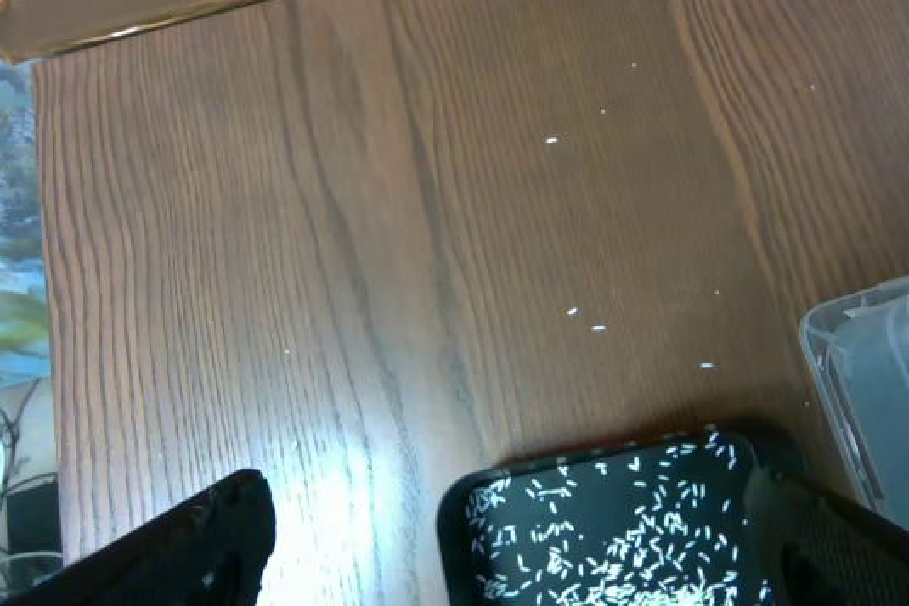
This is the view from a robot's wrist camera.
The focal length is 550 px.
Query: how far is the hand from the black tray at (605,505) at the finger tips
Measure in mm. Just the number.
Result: 237
